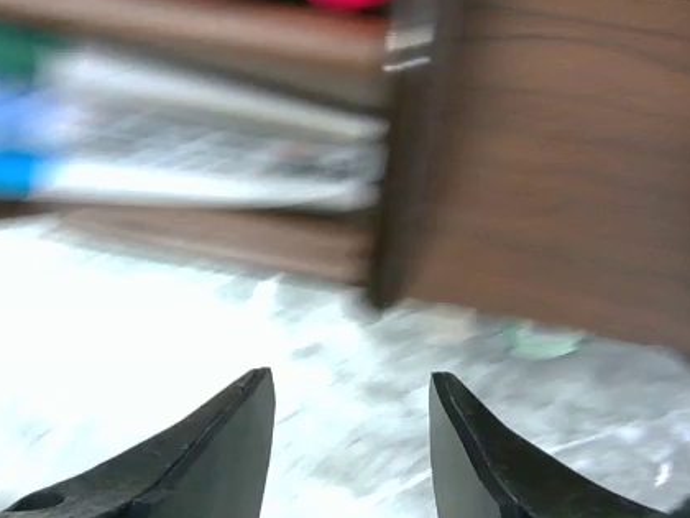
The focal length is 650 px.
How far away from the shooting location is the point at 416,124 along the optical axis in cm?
12.3

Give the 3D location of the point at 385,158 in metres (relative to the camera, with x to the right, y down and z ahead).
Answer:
(0.008, -0.019, 0.123)

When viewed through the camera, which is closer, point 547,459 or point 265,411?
point 547,459

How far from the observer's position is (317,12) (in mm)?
116

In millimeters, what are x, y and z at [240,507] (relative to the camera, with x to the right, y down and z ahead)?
(-19, 46, 117)

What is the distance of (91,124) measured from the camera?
5.39 inches

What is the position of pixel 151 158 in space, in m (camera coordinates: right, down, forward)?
(-0.043, -0.022, 0.147)

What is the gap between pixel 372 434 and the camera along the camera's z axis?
22.9cm

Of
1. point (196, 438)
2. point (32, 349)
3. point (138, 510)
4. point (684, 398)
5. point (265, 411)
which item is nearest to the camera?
point (138, 510)

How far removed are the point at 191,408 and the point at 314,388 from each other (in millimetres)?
46

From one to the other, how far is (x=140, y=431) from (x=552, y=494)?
0.638 ft

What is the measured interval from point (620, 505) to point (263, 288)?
0.167 metres

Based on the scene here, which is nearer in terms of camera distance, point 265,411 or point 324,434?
point 265,411

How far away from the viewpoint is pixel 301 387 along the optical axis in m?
0.229

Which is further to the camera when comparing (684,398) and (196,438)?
(684,398)

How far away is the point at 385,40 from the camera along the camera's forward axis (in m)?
0.113

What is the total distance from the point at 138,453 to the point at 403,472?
0.153 m

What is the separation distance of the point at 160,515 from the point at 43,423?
0.192m

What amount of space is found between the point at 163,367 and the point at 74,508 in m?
0.167

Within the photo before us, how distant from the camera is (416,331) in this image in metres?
0.222

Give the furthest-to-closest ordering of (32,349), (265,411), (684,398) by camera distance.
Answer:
1. (32,349)
2. (684,398)
3. (265,411)

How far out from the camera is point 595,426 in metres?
0.221

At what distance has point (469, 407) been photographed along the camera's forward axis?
113 millimetres
